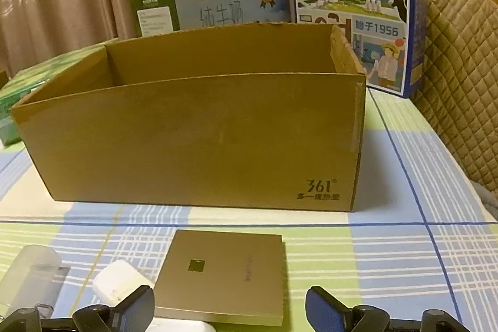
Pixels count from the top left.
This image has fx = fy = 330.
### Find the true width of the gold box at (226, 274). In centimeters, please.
I'd put it at 9.0 centimeters.

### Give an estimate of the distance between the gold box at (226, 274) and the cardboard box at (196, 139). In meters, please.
That's roughly 0.109 meters.

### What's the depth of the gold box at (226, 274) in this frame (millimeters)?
The depth is 225 millimeters.

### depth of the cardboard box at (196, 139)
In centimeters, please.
Roughly 25.5 centimeters.

